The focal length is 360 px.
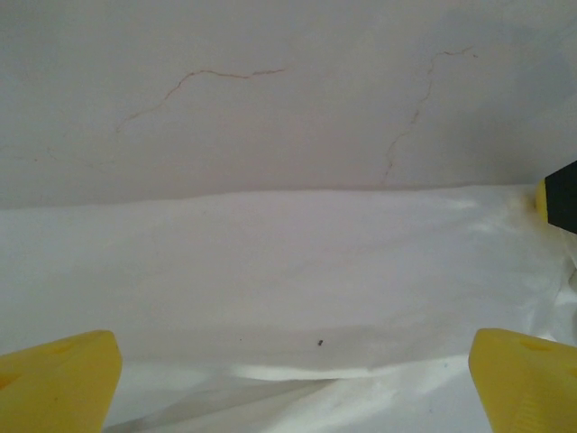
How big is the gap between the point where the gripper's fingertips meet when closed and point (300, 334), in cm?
11.7

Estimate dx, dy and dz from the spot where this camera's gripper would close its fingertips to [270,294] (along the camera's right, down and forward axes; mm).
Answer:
(-13, 10, 111)

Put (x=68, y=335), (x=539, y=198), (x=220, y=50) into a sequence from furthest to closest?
(x=539, y=198), (x=220, y=50), (x=68, y=335)

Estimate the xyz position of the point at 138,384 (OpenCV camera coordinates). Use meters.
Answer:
(-0.072, 0.080, 0.167)

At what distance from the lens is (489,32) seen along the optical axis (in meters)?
0.388

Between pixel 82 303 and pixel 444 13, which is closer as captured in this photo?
pixel 82 303

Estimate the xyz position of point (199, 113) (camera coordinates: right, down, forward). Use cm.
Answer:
(-5.6, -6.4, 22.2)

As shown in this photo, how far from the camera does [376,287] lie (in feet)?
0.766

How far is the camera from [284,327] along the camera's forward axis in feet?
0.664

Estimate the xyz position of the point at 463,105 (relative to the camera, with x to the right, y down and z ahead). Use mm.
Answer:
(164, -103, 330)

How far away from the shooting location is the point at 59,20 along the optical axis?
0.671 ft

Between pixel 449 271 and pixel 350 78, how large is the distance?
0.167 m

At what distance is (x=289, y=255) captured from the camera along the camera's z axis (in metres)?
0.217

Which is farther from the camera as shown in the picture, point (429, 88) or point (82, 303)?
point (429, 88)

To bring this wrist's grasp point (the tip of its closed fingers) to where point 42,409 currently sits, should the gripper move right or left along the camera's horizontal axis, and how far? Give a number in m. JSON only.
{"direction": "left", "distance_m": 0.049}

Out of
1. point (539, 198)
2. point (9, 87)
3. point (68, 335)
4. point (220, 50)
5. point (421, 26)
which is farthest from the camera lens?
point (421, 26)

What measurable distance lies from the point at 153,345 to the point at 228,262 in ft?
0.187

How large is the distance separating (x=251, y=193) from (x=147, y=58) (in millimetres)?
107

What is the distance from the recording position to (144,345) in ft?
0.568

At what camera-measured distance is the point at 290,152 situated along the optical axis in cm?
24.0

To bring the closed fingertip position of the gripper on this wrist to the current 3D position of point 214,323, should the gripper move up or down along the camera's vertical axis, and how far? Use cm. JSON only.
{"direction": "down", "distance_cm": 2.2}

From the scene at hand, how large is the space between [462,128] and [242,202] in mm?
224

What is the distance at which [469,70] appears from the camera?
350mm

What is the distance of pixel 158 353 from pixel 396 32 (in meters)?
0.323

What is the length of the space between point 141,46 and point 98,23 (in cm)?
2.7

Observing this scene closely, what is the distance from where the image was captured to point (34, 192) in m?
0.174

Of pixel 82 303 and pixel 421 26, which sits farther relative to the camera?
pixel 421 26
